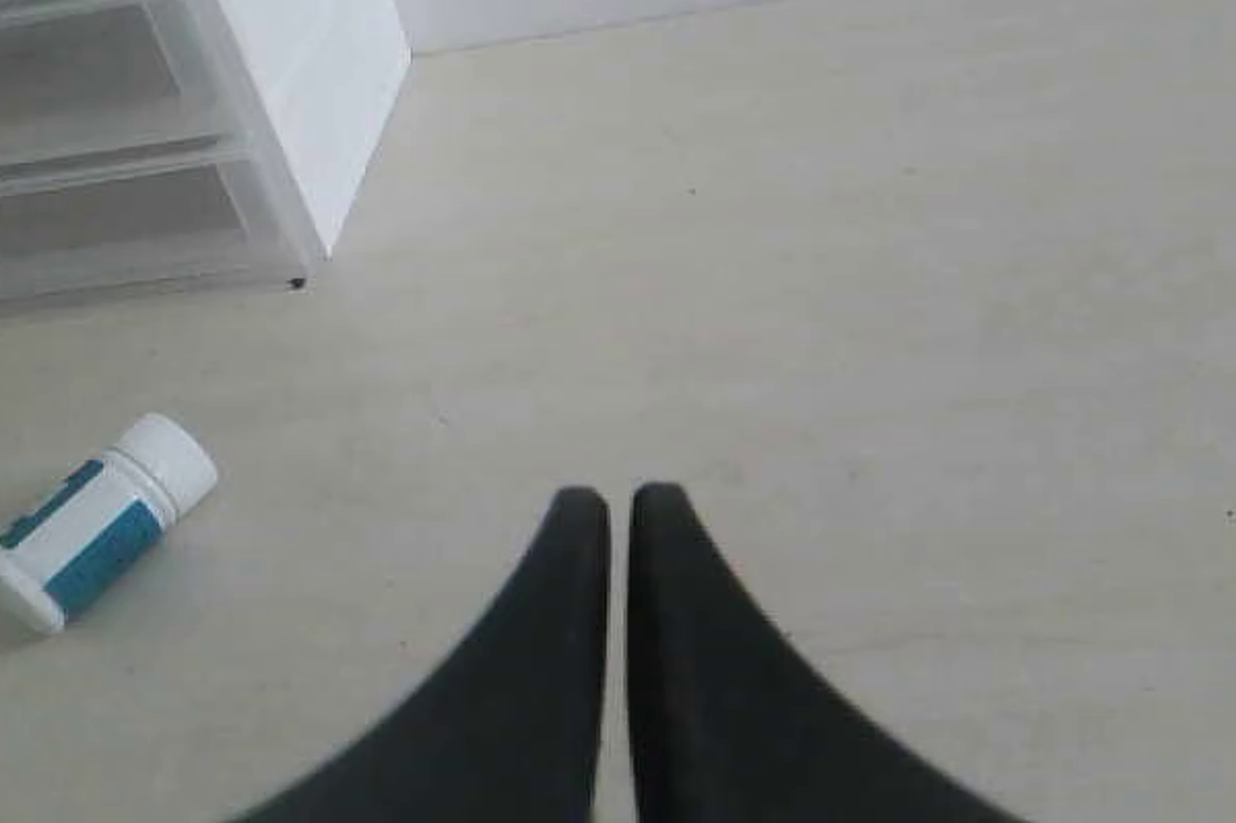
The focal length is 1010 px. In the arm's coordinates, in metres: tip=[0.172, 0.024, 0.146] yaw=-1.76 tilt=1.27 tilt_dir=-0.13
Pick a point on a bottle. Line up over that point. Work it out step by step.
Bottle: at (67, 549)
Where the gripper would land: below the image
Offset right in the image: about -0.204 m
Offset up in the image: about 0.131 m
Image right, in the arm's axes = (cos(yaw), sin(yaw)) = (cos(-1.76), sin(-1.76)) = (-0.188, -0.982)
Image up, in the arm's axes = (-sin(yaw), cos(yaw)) = (0.982, -0.188)
Move = offset right * image right + offset up * image up = -0.204 * (-0.188, -0.982) + 0.131 * (0.982, -0.188) = (0.167, 0.176) m
Target = tip + move = (0.172, 0.024) + (0.167, 0.176) = (0.339, 0.200) m
Length of the move = sqrt(0.167^2 + 0.176^2) = 0.243 m
Lined up to begin with (within 0.02 m)? 0.243 >= 0.02, so no
